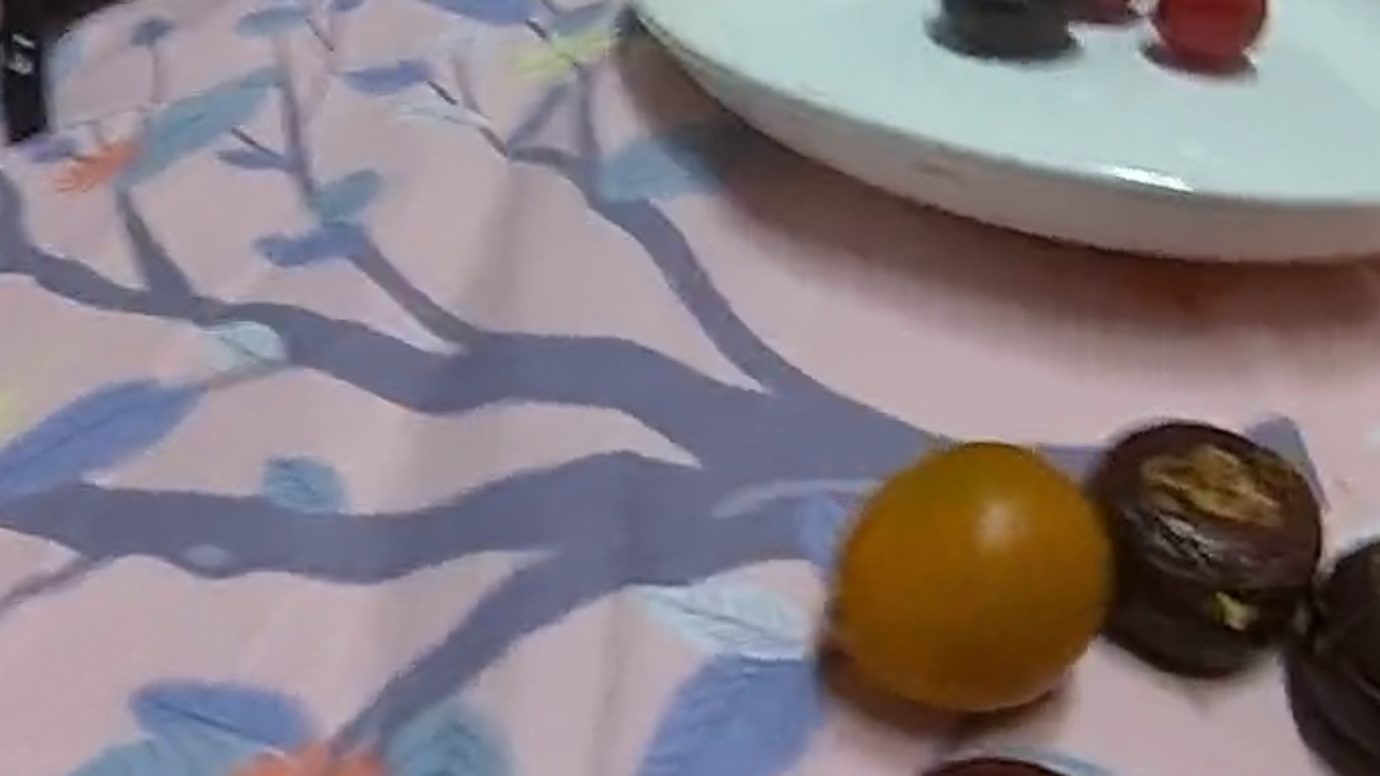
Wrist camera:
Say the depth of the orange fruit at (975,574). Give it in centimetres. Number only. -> 15
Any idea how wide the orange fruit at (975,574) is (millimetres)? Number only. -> 34
